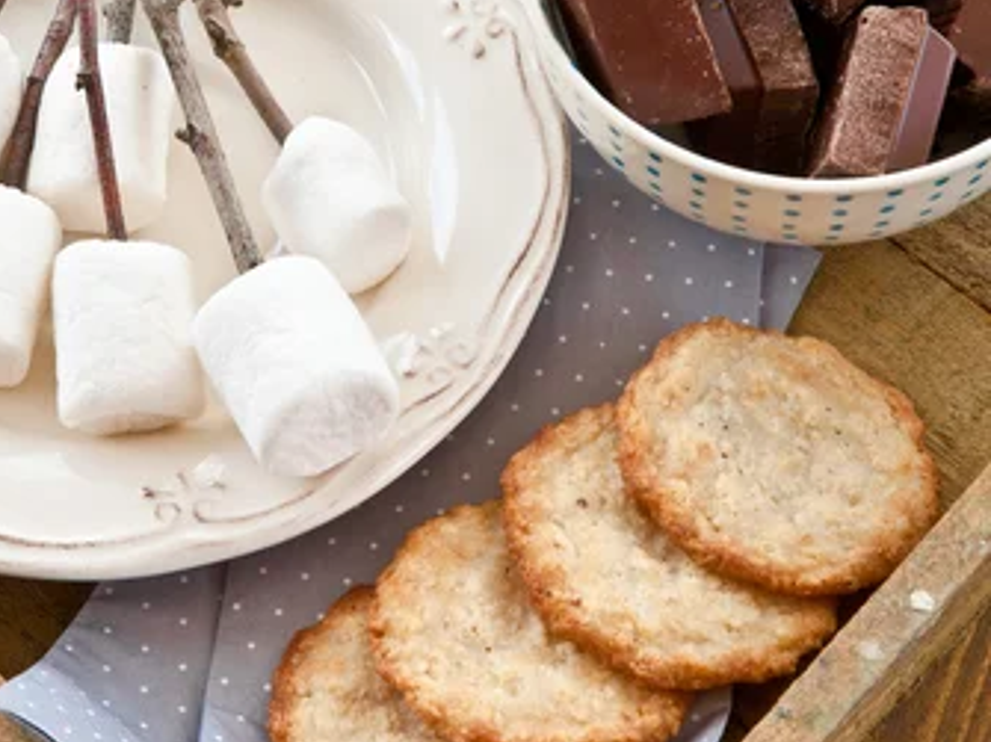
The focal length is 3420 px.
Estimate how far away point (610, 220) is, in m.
0.688
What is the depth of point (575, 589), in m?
0.628
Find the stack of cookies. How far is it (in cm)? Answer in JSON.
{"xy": [596, 604], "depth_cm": 62.6}
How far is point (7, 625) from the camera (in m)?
0.661
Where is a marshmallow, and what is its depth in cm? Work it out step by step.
Pixel: (297, 368)
Opposite edges: (241, 276), (350, 456)
Apparent size = sqrt((350 - 241)^2 + (456 - 276)^2) = 210 px
Actual size: about 3.9 cm
Depth = focal length * actual size / apparent size = 3420 * 3.9 / 210 = 63.5 cm
